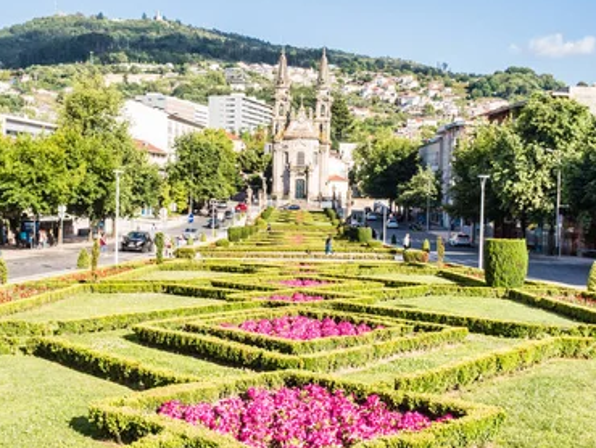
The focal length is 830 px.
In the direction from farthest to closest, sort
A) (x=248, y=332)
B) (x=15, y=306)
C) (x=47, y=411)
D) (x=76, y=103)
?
(x=76, y=103) > (x=15, y=306) > (x=248, y=332) > (x=47, y=411)

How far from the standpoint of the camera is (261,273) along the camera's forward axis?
102ft

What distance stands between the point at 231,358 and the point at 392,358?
10.6 feet

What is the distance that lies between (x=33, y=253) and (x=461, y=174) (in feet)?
110

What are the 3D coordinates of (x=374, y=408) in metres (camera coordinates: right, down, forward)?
(1.05, 2.53, 11.31)

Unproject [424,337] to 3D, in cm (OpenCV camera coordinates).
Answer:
(263, 237, 1720)

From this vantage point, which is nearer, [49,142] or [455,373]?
[455,373]

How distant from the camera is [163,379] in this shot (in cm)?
1267

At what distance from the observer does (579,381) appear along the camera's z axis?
14.7 meters

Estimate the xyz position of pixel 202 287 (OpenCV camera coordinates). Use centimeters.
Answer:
(-303, 201, 2614)

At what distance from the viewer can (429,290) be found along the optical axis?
91.0 ft

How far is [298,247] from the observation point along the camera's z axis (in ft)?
151

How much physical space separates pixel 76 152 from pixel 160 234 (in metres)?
19.5

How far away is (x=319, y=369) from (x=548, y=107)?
4444 centimetres

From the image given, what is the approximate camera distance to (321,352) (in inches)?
611

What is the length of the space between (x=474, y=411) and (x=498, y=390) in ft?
11.4

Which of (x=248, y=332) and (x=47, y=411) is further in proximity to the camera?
(x=248, y=332)

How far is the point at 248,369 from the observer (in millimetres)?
14930

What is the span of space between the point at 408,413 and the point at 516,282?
706 inches

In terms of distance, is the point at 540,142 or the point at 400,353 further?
the point at 540,142

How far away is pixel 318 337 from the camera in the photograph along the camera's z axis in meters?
16.8

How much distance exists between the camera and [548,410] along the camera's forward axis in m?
12.4

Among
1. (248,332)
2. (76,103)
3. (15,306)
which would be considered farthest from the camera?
(76,103)
